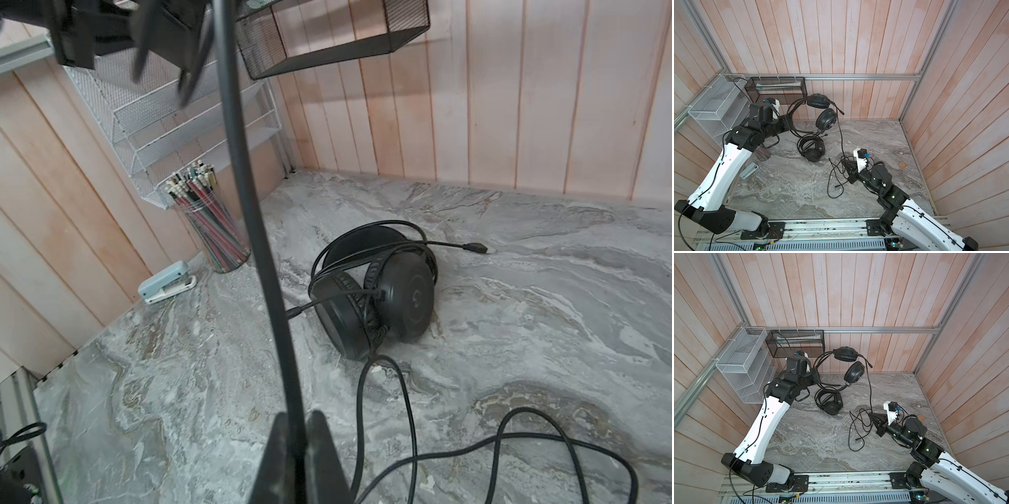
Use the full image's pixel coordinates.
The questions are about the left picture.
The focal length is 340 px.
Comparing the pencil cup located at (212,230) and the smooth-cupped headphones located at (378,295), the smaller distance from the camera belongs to the smooth-cupped headphones.
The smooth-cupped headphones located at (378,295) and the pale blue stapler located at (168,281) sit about 43.1 centimeters from each other.
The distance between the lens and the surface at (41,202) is 56.7 centimeters.
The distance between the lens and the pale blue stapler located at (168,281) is 61.6 centimeters.
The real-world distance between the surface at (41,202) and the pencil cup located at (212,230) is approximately 32.0 centimeters.
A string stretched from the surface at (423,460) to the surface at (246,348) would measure 26.5 centimeters.
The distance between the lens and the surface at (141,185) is 66.4 centimeters.
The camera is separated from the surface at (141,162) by 54.6 centimeters.
